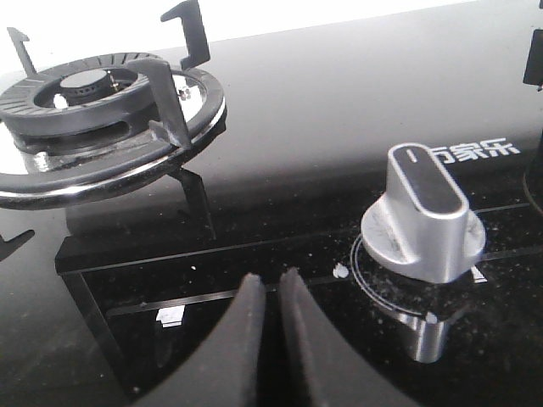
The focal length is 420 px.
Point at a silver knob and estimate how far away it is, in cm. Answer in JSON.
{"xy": [422, 222], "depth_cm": 12.9}
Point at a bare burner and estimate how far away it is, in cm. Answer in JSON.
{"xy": [86, 102], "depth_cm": 30.6}
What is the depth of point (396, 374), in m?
0.13
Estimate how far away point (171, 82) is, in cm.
23.4
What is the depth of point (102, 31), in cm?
53.8
